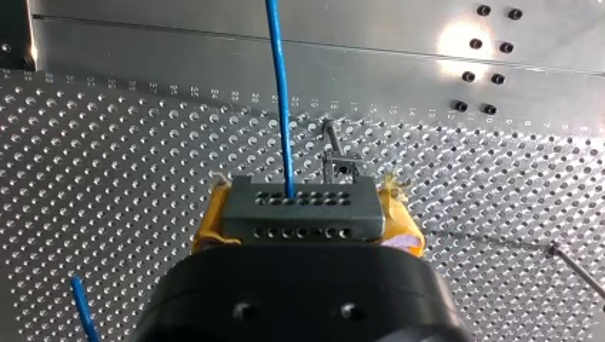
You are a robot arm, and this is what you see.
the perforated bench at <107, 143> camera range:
46 cm
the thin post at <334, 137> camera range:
43 cm
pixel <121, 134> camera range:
46 cm
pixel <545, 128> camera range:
48 cm
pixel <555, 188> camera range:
50 cm
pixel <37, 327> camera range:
53 cm
